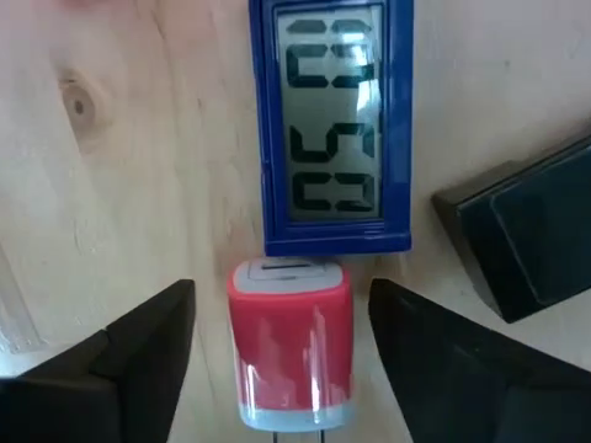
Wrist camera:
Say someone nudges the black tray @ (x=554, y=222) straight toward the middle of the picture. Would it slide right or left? Left.
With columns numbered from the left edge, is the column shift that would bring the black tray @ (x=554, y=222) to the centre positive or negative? Negative.
